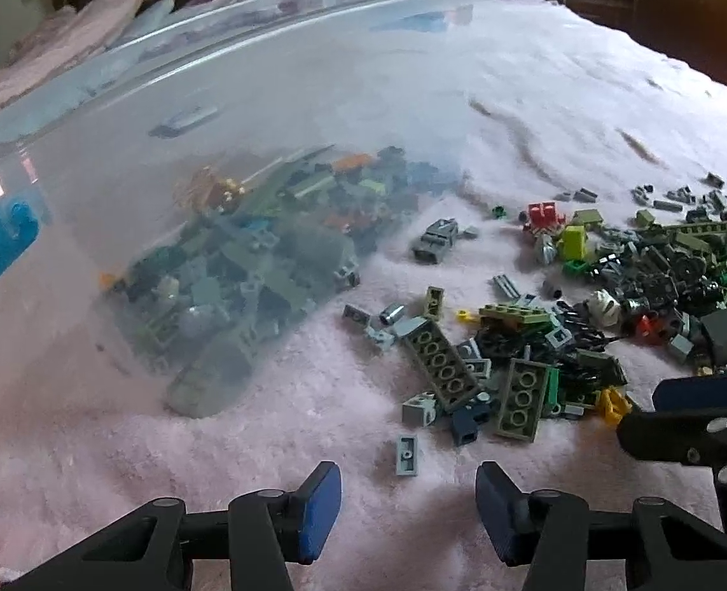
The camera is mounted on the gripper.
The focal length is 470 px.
- Find the real distance, not the image one, between the point at (723, 144) and the point at (378, 69).
A: 69.6 centimeters B: 23.5 centimeters C: 40.5 centimeters D: 119.7 centimeters
- C
- What distance is the point at (324, 434) from the camera at?
A: 34.0 centimeters B: 18.5 centimeters
- B
- I want the depth gap: how far behind the point at (105, 425) is the point at (710, 238)?
A: 4.1 centimeters B: 2.0 centimeters C: 1.0 centimeters
- A
- Given 50 centimeters, is the point at (285, 171) nearer the camera than that?
A: Yes B: No
- A
- For this image, determine the depth of the point at (723, 144).
A: 23.9 centimeters B: 89.9 centimeters C: 57.8 centimeters D: 37.1 centimeters
- D
- I'd like the distance from the camera to the point at (504, 173).
A: 33.0 centimeters B: 18.3 centimeters C: 10.2 centimeters
- A
- What is the distance between the camera and the point at (378, 69)?
A: 19.7 centimeters B: 11.1 centimeters C: 35.0 centimeters
- A
- What's the 3D distance the point at (285, 171) to the point at (105, 425)?
A: 14.4 centimeters B: 22.3 centimeters
- A
